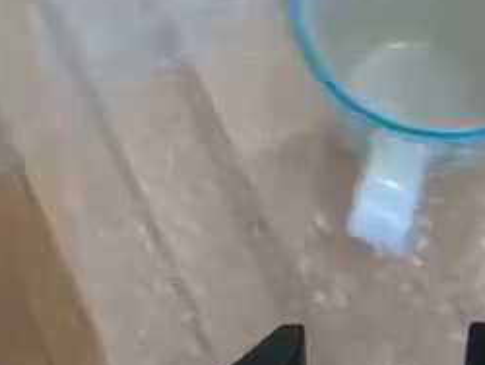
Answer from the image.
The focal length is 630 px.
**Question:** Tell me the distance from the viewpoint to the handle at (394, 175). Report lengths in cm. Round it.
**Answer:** ~18 centimetres

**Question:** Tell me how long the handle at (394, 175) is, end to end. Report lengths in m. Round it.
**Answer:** ~0.03 metres

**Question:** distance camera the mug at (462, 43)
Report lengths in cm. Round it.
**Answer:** ~28 centimetres

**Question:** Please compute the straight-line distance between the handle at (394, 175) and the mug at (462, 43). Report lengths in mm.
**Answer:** ~130 millimetres

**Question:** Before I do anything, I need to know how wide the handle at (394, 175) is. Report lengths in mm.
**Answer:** ~17 millimetres

